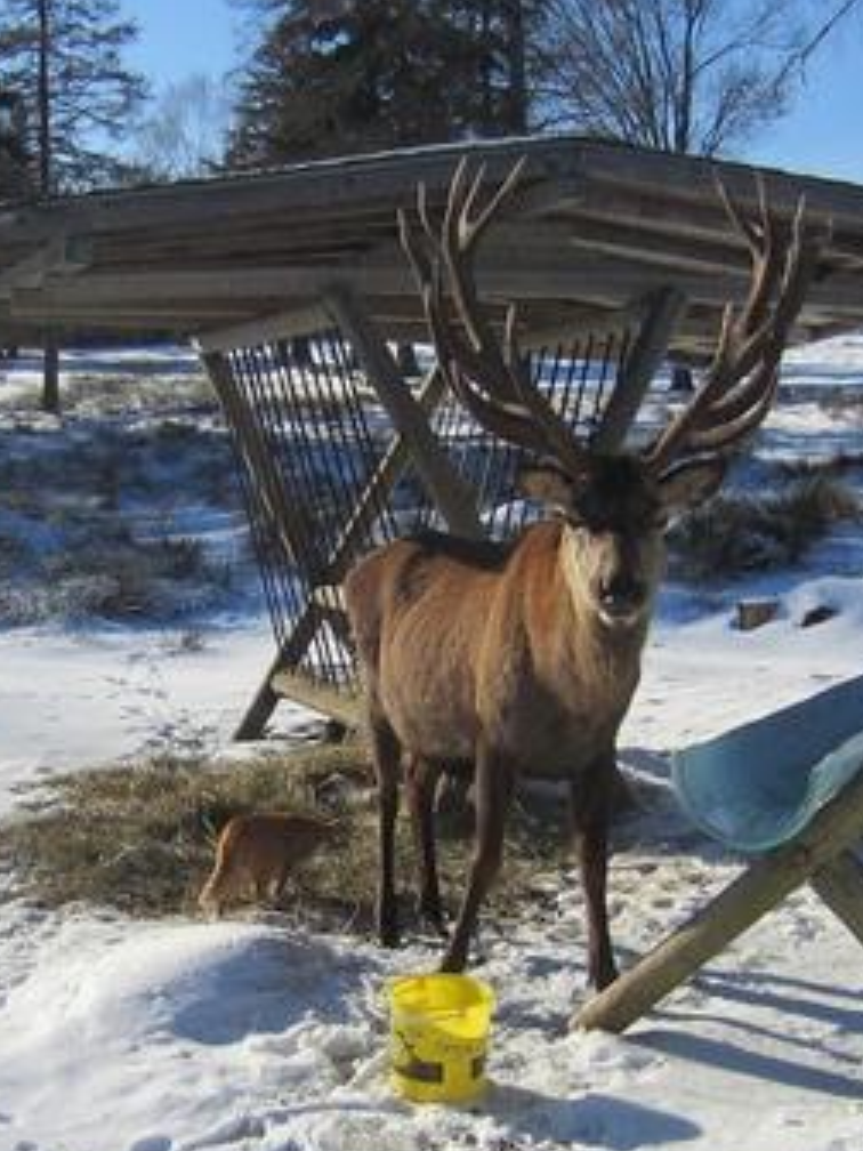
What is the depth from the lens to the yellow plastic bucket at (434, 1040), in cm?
421.5
